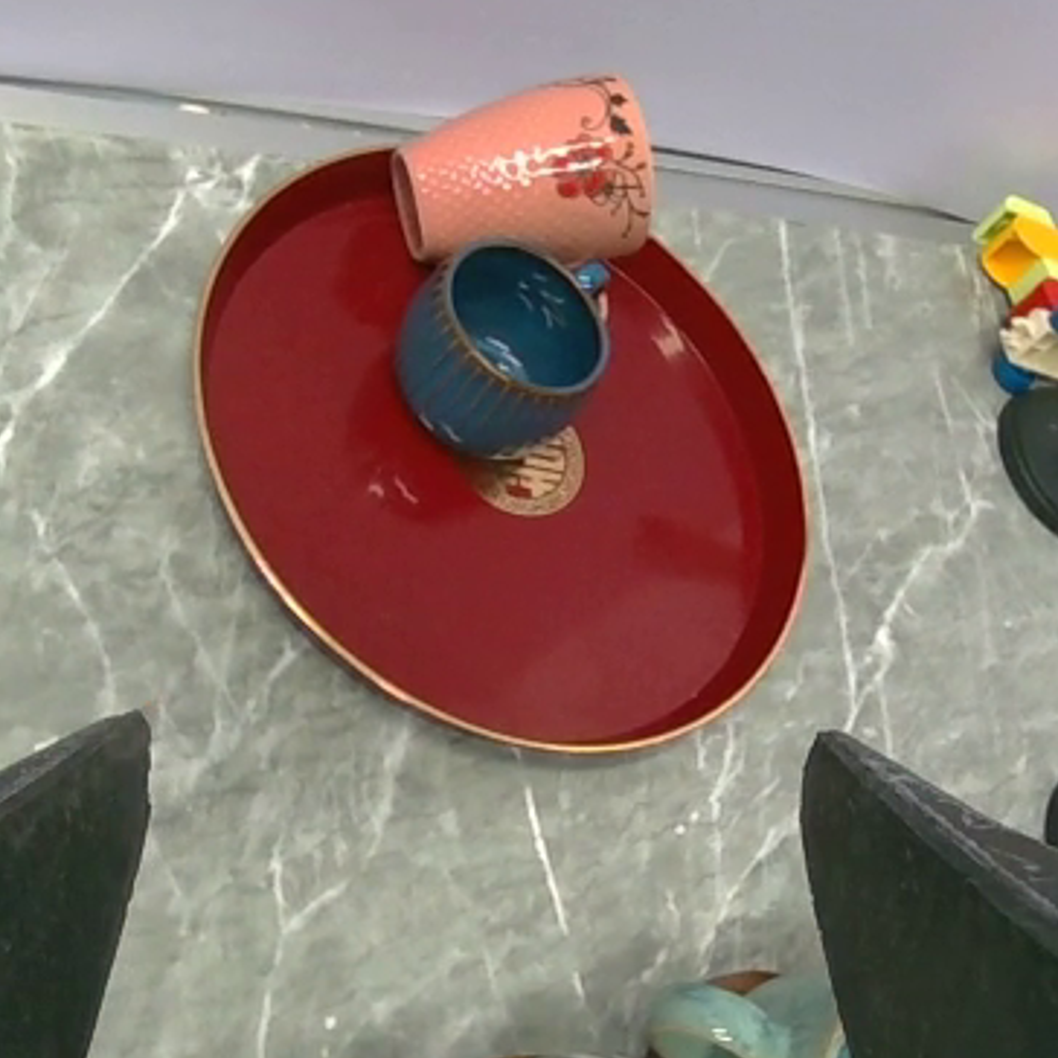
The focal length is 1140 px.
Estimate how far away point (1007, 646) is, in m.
0.640
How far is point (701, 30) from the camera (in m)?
0.589
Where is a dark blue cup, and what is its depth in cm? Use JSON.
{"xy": [533, 353], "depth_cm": 50.9}
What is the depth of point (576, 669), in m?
0.494
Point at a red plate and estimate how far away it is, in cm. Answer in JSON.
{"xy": [591, 594], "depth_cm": 51.4}
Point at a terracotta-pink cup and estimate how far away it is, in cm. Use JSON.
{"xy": [544, 170], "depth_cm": 49.0}
